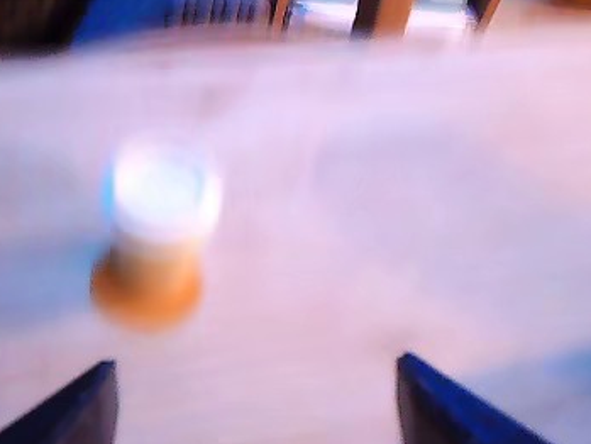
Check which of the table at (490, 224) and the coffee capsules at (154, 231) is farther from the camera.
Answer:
the table
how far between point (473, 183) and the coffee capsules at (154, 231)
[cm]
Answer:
15.2 cm
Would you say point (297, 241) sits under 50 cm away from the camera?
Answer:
yes
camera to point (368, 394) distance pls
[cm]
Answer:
24.6 cm
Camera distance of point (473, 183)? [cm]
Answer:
31.9 cm
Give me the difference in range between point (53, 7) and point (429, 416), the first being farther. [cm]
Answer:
57.3 cm
